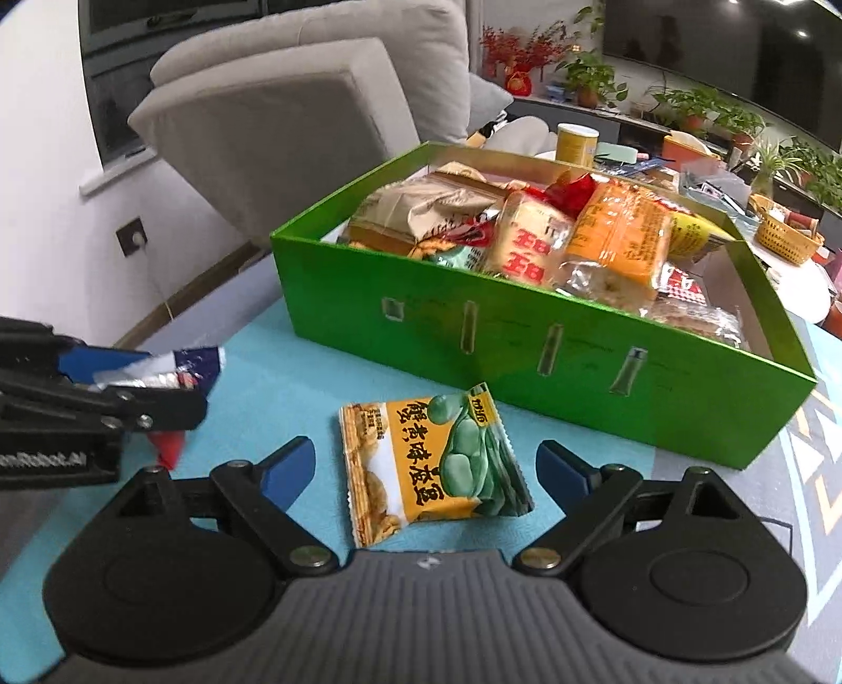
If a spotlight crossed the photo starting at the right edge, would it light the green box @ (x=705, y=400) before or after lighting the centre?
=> before
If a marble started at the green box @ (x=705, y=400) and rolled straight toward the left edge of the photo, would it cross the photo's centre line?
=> yes
